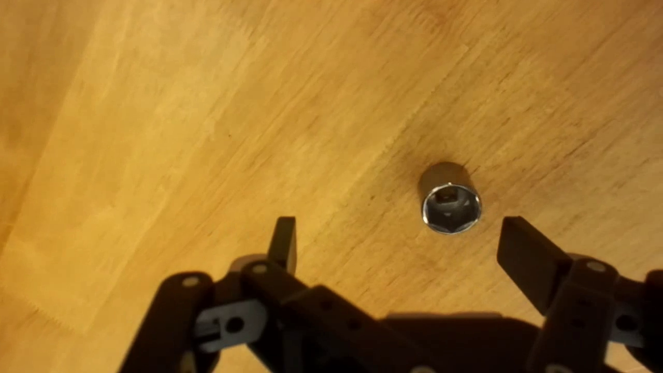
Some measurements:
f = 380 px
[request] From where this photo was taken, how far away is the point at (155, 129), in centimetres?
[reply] Maybe 21.2 cm.
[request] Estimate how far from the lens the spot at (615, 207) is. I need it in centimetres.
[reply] Close to 19.0 cm.
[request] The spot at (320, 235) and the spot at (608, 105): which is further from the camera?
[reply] The spot at (320, 235) is further.
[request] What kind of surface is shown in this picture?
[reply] It is a light brown wooden surface with visible grain.
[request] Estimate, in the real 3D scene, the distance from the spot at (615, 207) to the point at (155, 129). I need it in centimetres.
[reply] approx 24.5 cm
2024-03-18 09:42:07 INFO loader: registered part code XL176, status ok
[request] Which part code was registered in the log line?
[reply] XL176
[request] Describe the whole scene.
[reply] A small, shiny metal socket sits on a wooden surface, with its open end facing the camera. The black jaws of a gripper reach in from the bottom of the picture, one on each side.
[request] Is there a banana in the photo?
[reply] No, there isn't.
